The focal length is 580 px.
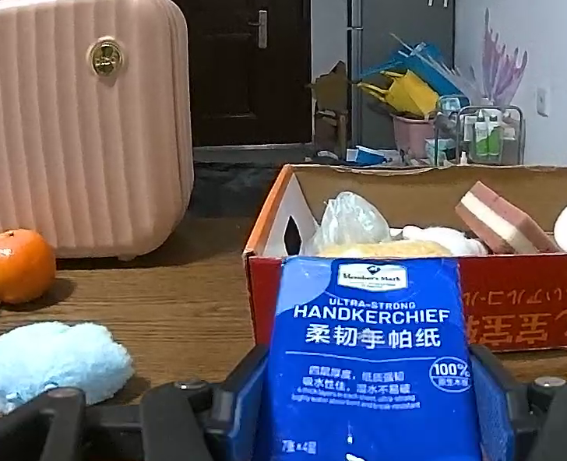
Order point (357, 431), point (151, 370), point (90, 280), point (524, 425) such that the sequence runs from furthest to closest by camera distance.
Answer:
point (90, 280) → point (151, 370) → point (357, 431) → point (524, 425)

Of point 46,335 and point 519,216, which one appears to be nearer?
point 46,335

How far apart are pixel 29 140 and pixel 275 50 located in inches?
172.54

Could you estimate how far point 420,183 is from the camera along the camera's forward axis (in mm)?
512

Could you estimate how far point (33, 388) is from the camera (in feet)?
0.88

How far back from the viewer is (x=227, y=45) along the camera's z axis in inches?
180.70

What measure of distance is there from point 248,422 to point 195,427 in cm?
2.2

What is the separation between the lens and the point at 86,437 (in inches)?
3.52

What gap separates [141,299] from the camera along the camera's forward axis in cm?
43.1

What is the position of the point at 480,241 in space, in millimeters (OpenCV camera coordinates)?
(138, 8, 393)

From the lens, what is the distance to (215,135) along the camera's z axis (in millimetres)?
4845

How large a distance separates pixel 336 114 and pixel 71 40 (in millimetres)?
3915

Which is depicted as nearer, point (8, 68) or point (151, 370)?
point (151, 370)

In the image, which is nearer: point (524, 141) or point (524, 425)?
point (524, 425)

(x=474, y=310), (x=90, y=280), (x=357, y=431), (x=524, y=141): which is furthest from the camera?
(x=524, y=141)

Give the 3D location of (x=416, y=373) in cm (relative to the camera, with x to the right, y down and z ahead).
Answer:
(3.0, 3.4, 13.1)

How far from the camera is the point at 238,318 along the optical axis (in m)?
0.40

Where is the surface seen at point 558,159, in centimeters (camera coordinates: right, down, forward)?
(85.4, -22.3, 167.2)

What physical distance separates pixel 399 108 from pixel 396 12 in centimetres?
59.4

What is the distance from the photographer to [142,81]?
0.44 metres

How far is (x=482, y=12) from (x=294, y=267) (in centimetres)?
254.8

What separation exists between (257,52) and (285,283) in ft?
15.38

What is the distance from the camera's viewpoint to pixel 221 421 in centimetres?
10.1
